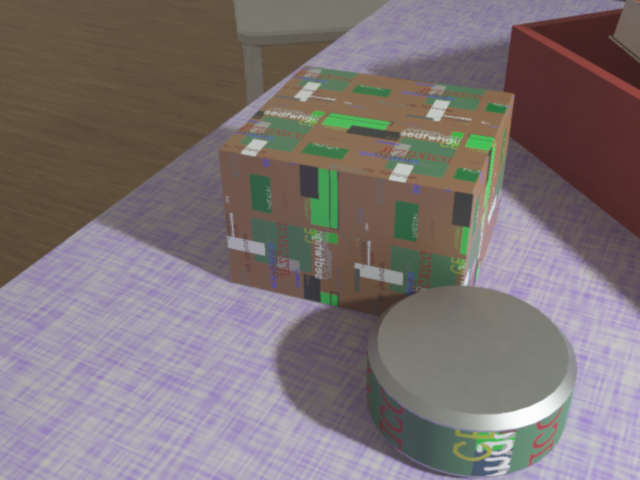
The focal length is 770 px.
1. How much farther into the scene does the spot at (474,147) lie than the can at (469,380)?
The spot at (474,147) is more remote from the camera than the can at (469,380) by 6.0 cm.
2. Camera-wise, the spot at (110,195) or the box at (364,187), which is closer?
Between the box at (364,187) and the spot at (110,195), the nearer to the camera turns out to be the box at (364,187).
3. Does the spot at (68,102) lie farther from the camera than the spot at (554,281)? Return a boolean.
true
